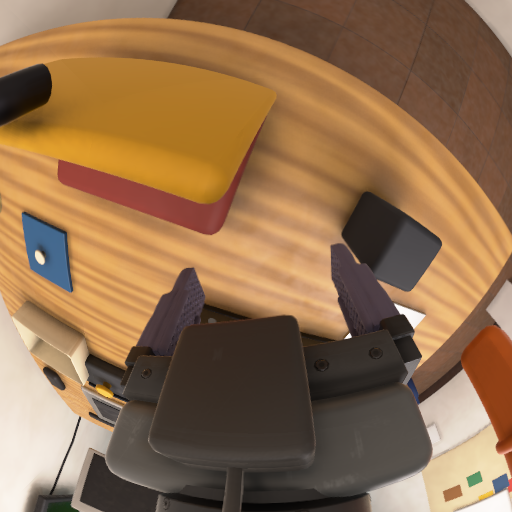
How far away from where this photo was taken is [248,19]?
1.821 ft

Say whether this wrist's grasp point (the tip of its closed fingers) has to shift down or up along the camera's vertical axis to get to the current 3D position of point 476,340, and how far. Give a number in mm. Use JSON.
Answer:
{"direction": "down", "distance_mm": 29}

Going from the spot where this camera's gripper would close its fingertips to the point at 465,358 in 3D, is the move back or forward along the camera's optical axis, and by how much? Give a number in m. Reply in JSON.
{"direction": "back", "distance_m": 0.090}

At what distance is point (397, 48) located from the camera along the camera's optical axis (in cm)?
55.6

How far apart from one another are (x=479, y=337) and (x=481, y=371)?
1.7cm

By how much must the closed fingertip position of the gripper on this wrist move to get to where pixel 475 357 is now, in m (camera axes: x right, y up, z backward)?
(0.098, -0.036, 0.095)

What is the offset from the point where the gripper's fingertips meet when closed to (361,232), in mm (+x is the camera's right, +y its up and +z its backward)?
(87, 32, -24)

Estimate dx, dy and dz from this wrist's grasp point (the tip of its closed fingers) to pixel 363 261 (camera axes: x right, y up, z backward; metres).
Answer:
(0.080, 0.007, -0.009)

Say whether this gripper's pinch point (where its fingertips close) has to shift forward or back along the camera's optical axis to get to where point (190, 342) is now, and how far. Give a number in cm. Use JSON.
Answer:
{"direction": "back", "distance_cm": 10.6}

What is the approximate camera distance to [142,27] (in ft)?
0.389

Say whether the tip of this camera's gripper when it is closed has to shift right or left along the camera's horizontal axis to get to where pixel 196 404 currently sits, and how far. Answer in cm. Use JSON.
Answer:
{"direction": "left", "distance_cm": 1.7}

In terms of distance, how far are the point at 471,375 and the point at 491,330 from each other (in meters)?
0.023

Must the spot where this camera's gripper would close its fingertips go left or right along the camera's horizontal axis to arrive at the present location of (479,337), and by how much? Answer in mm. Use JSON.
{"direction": "right", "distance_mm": 101}

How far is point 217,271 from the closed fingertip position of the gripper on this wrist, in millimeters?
105

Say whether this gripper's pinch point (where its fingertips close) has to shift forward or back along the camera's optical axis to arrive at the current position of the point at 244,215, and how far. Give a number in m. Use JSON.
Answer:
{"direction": "forward", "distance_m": 0.060}

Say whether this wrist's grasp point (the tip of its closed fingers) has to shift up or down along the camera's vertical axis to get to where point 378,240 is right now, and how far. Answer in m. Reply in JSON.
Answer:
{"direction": "up", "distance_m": 0.024}

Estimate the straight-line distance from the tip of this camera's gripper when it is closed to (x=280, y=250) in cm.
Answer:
8.2

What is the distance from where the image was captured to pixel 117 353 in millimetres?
350

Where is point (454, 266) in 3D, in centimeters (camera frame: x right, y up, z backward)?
(29.0, -1.5, -24.0)

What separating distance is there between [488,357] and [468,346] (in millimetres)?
15
